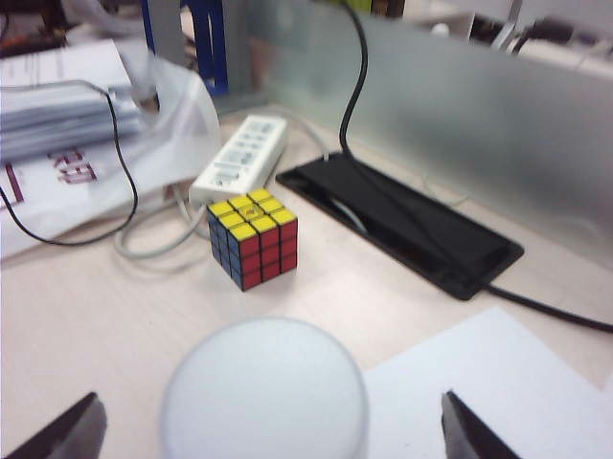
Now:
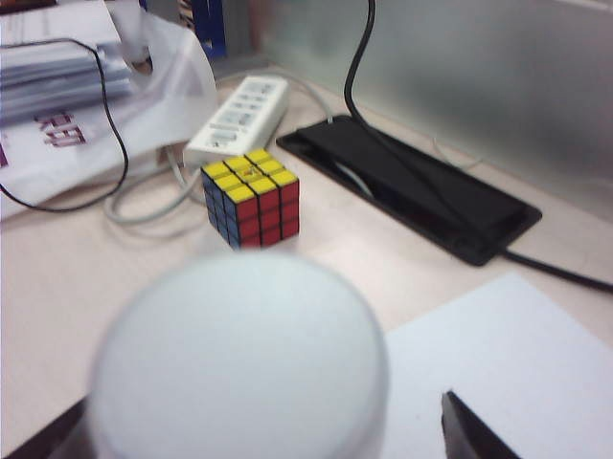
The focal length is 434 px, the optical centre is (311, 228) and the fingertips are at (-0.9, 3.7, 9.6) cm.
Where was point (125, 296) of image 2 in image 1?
[134, 328]
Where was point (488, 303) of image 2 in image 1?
[472, 336]
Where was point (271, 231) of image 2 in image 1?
[271, 266]
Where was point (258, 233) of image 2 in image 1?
[259, 268]
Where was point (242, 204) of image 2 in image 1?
[245, 241]
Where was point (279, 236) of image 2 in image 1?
[278, 270]
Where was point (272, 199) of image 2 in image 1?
[272, 236]
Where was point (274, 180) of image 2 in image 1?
[274, 218]
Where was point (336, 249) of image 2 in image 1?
[332, 282]
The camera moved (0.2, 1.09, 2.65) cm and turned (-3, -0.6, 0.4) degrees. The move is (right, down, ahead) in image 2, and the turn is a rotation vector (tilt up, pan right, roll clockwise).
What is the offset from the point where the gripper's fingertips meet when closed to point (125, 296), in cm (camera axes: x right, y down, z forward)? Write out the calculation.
Same point in image 1: (134, 328)
Lens distortion: small
Without the rotation = (134, 328) rotated by (3, 0.6, -0.4) degrees = (142, 305)
Parallax in x = 142 - 125 = 17 px
Pixels from centre = 142 - 311 = -169 px
Depth = (focal length * move right - pixels from centre * move ahead) / parallax = (434 * 0.2 - (-169) * 2.65) / 17 = (86.8 - (-447.85)) / 17 = 534.65 / 17 = 31.4 cm
Right of the camera = (x - centre x) * depth / focal length = (125 - 311) * 31.4 / 434 = -13.5 cm
Down from the camera = (y - centre y) * depth / focal length = (296 - 228) * 31.4 / 434 = 4.9 cm
Offset = (right, down, depth) - fingertips = (-13.5, 4.9, 31.4) - (-0.9, 3.7, 9.6) = (-12.6, 1.2, 21.8) cm
Is that point where the fingertips would close? no
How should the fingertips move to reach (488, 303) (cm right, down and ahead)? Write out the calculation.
Same point in image 1: (472, 336)
Lens distortion: small, but the shift is too small to rely on once the turn is undone
Depth ~ 32.2 cm
Right of the camera = (x - centre x) * depth / focal length = (488 - 311) * 32.2 / 434 = 13.1 cm
Down from the camera = (y - centre y) * depth / focal length = (303 - 228) * 32.2 / 434 = 5.6 cm
Offset = (right, down, depth) - fingertips = (13.1, 5.6, 32.2) - (-0.9, 3.7, 9.6) = (14.0, 1.9, 22.6) cm
Is that point where the fingertips would close? no
